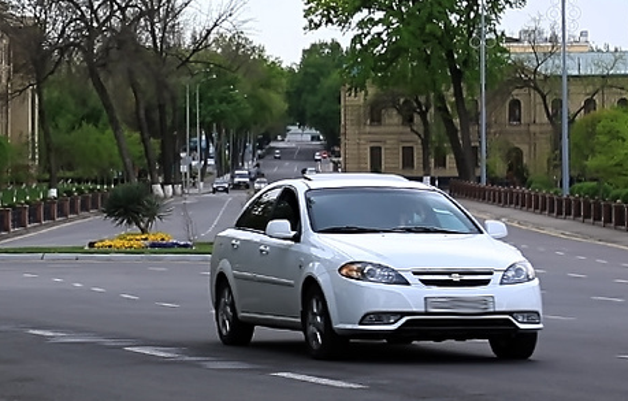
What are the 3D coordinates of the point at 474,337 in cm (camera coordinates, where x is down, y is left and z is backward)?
(113, -132, -1521)

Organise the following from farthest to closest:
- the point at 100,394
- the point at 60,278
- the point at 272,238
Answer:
the point at 60,278 → the point at 272,238 → the point at 100,394

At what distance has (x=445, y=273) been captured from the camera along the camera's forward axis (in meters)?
15.1

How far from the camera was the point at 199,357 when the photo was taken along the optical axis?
16371mm

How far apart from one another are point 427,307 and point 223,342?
3.62 m

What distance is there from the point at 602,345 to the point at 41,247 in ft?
126

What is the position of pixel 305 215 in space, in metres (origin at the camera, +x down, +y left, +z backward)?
(0.14, 0.07, -16.62)

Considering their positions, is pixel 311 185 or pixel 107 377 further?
pixel 311 185

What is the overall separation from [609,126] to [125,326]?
5569 cm

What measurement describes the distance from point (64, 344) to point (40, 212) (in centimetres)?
5791

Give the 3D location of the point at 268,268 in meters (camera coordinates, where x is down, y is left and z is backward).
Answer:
(0.64, 0.42, -16.98)

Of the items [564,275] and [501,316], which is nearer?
[501,316]

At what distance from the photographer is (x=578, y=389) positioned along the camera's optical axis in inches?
525

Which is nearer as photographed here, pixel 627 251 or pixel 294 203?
pixel 294 203

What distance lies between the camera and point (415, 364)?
50.7ft

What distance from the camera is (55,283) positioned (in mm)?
34502

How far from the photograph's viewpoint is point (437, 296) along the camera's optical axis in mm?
15026

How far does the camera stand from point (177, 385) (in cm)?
1382

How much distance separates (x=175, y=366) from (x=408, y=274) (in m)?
2.12

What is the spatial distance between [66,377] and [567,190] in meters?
64.6

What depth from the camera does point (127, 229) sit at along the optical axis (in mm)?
61215

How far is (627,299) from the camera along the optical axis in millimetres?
28587

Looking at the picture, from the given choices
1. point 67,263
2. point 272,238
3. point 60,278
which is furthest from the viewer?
point 67,263
